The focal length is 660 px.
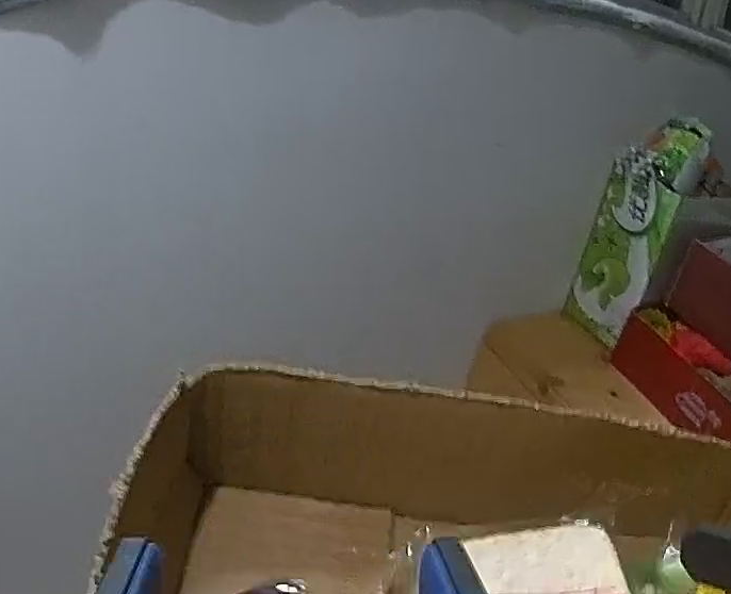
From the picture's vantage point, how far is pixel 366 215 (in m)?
0.66

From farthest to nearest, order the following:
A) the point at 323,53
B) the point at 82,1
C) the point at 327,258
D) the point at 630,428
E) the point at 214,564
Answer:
the point at 327,258
the point at 323,53
the point at 82,1
the point at 630,428
the point at 214,564

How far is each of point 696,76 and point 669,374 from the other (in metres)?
0.41

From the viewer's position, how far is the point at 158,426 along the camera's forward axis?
0.660 feet

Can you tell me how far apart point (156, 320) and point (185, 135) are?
0.18 m

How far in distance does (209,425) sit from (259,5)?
38.8 centimetres

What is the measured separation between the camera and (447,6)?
574 mm

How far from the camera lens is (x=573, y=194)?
31.19 inches

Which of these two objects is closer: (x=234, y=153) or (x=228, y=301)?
(x=234, y=153)

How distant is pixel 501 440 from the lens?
0.25 m

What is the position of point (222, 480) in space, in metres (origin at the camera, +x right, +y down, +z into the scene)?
(-0.058, 0.074, 0.253)

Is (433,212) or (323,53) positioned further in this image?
(433,212)

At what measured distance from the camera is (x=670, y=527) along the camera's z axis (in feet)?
0.87

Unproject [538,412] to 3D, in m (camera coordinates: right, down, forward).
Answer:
(0.067, 0.042, 0.242)

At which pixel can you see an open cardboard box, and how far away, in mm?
[411,423], 243 mm

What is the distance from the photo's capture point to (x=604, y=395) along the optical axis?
775 mm

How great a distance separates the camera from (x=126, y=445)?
0.67 m

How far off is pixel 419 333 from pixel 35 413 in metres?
0.45
